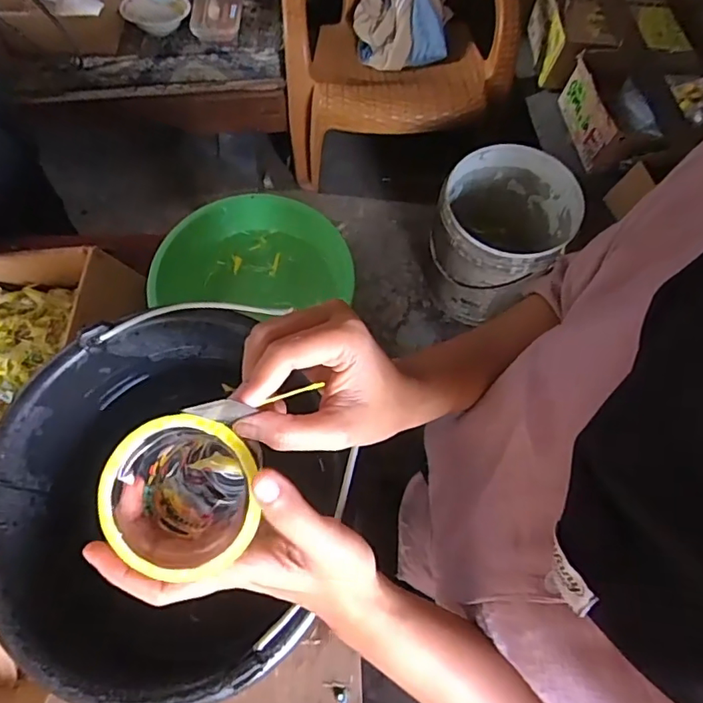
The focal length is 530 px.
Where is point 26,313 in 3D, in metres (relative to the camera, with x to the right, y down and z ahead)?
(-0.394, -0.046, 0.640)

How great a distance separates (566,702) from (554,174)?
1.217 m

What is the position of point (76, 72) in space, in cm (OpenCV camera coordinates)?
(-66.4, -67.5, 127.7)

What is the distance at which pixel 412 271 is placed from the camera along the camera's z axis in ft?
4.912

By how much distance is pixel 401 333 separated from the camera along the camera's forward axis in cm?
144.1

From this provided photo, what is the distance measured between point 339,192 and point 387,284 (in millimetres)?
355

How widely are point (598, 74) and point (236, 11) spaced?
883mm

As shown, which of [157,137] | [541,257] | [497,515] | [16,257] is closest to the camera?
[497,515]

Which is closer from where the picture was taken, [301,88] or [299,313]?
[299,313]

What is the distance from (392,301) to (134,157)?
2.707ft

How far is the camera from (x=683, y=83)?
1302 millimetres

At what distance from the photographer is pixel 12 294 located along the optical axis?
2.089 feet

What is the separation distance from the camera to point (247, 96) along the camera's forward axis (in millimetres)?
1348

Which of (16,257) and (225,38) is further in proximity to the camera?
(225,38)

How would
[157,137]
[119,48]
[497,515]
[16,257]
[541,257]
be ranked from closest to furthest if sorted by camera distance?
[497,515], [16,257], [541,257], [119,48], [157,137]

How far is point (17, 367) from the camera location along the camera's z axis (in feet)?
1.923

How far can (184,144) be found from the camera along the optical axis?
58.33 inches

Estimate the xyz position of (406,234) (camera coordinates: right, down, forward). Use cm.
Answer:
(15.9, -34.0, 153.0)

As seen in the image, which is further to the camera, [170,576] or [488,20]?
[488,20]

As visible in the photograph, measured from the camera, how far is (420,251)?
151.4 centimetres

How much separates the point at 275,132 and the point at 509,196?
0.655m

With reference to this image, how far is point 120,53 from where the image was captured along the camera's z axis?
4.187 ft

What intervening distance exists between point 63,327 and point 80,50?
38.08 inches
